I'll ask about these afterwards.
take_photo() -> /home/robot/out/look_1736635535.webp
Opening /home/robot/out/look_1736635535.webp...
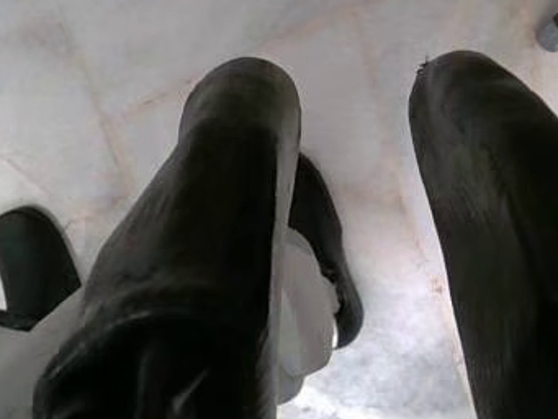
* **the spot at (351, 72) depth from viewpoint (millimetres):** 592
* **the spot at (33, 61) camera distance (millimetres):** 632
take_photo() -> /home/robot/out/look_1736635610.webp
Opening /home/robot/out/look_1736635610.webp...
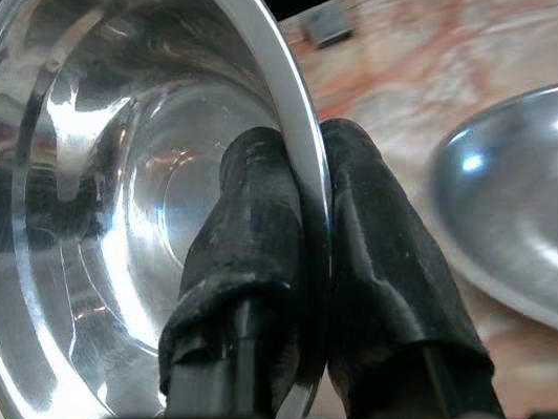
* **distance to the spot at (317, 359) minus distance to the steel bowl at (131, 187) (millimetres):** -79
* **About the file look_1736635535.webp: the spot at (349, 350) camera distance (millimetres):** 643
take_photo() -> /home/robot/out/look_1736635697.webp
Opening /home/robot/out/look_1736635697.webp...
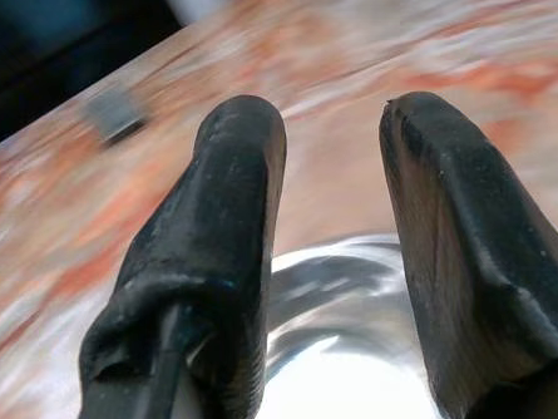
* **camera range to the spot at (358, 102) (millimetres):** 434
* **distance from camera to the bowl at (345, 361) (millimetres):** 222
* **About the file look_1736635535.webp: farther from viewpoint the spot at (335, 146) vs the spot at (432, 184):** spot at (335, 146)
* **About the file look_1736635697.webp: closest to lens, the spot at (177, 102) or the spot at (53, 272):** spot at (53, 272)
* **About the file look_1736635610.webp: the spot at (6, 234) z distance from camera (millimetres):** 153
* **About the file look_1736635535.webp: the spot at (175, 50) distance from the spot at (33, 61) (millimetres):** 135
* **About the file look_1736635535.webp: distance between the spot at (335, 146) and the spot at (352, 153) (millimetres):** 16
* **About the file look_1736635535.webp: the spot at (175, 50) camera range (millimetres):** 611
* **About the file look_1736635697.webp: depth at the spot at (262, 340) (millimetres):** 79
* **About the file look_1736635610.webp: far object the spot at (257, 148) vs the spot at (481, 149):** spot at (481, 149)
